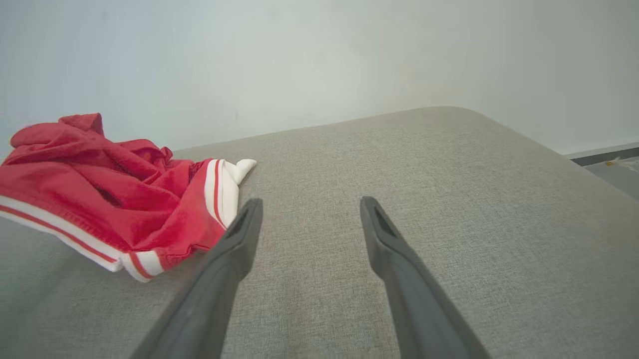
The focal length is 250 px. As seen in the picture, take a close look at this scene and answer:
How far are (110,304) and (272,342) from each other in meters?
0.141

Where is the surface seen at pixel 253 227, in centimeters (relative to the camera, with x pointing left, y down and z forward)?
(2.6, 1.1, 9.5)

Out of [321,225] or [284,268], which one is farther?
[321,225]

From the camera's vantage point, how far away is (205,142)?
611mm

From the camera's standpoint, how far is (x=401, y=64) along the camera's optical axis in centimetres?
54.4

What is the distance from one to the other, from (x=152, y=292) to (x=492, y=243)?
275 millimetres

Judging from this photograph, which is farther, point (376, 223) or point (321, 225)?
point (321, 225)

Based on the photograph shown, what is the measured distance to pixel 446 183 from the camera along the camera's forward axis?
0.252m

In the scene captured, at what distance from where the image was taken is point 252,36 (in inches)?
19.50

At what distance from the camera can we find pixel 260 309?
0.566ft

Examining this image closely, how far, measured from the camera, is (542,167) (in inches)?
10.21

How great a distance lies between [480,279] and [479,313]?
0.084 feet

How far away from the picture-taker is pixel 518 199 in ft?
0.733

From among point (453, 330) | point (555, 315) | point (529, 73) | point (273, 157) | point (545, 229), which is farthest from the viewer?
point (529, 73)

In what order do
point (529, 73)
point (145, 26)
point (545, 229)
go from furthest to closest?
1. point (529, 73)
2. point (145, 26)
3. point (545, 229)

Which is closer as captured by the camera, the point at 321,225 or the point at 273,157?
the point at 321,225

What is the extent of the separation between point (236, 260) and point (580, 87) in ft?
3.029

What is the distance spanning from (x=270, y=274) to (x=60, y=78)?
0.697m

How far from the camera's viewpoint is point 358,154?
31.8 centimetres

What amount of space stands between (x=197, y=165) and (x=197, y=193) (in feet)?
0.207

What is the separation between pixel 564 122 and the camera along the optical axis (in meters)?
0.647

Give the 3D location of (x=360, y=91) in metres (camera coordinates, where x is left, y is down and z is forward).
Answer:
(-0.095, -0.253, 0.572)

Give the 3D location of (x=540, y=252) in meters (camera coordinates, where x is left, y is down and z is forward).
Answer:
(-0.167, 0.041, 0.177)
